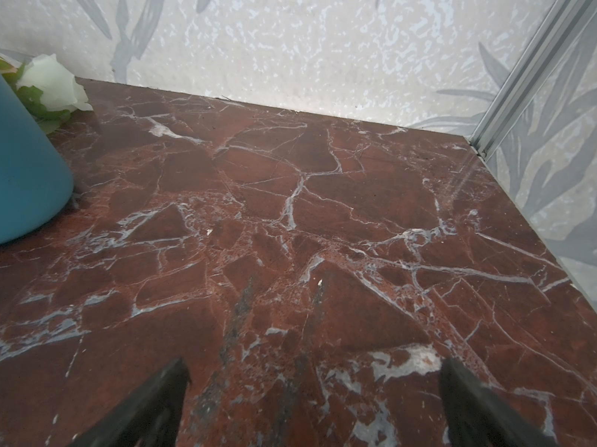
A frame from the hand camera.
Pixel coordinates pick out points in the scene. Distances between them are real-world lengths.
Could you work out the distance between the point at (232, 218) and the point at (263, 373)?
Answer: 12.5 cm
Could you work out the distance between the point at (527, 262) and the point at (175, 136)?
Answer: 39.9 cm
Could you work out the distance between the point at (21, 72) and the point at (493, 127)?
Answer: 61.8 cm
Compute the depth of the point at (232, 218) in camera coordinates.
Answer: 23.2 cm
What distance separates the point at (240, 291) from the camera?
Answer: 18.7 cm
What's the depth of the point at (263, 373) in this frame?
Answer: 15.4 cm
